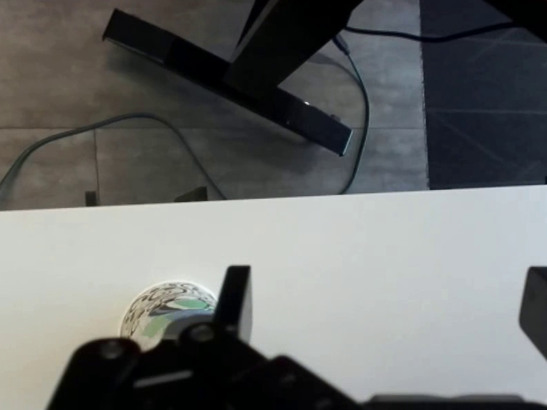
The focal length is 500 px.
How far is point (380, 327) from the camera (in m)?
0.48
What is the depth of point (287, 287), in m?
0.45
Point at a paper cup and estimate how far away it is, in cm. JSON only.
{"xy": [175, 305], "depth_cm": 38.1}
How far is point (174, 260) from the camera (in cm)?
41.9
